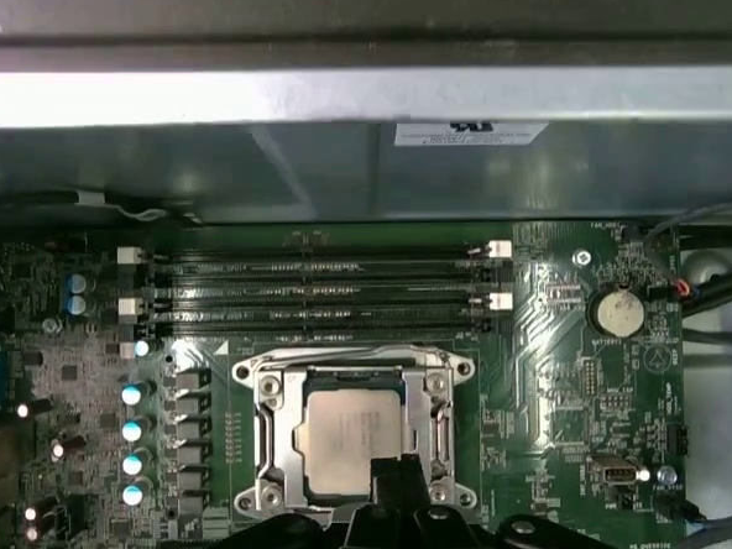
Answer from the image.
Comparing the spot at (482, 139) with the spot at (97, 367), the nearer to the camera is the spot at (482, 139).
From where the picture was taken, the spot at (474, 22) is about 2.4 inches away.
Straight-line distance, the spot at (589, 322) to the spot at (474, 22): 7.0 inches.
